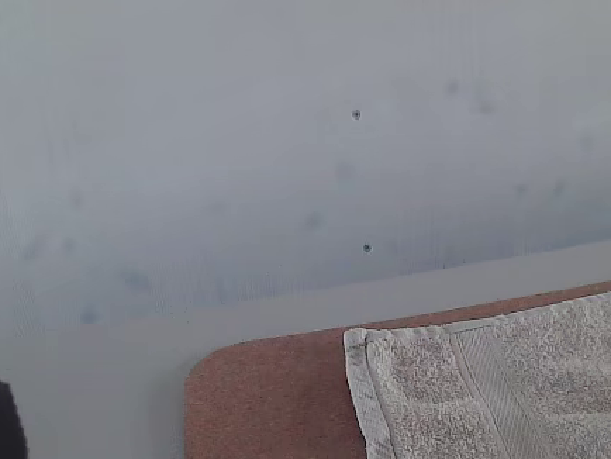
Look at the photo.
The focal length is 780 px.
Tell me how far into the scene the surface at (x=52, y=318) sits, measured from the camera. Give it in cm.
It's roughly 81.1 cm from the lens.
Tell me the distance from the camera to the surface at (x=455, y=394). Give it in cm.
Estimated at 40.2 cm.
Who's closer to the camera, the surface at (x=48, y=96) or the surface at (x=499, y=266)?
The surface at (x=499, y=266), I think.
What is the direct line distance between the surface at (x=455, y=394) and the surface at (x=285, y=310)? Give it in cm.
Best guess: 13.2 cm.
